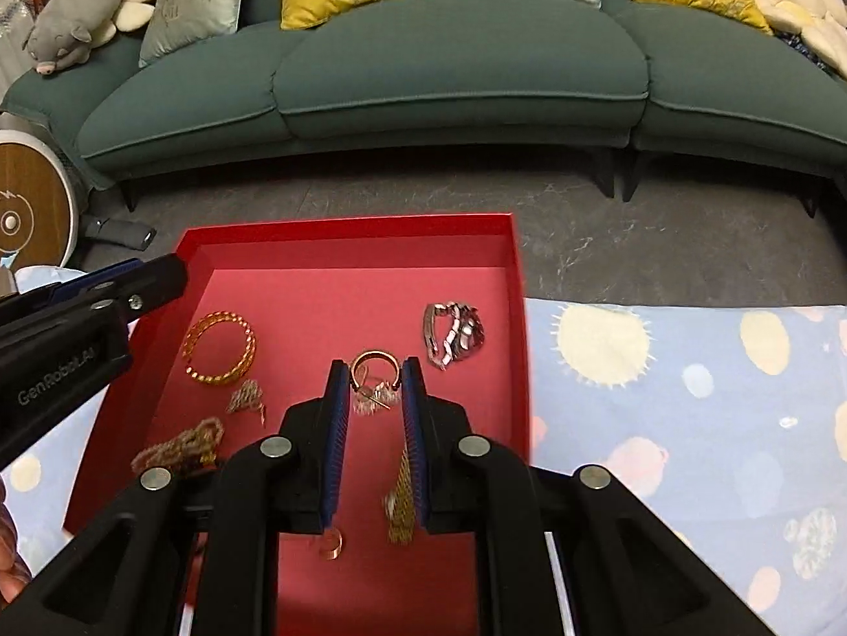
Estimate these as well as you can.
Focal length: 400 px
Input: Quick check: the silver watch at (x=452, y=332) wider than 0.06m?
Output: No.
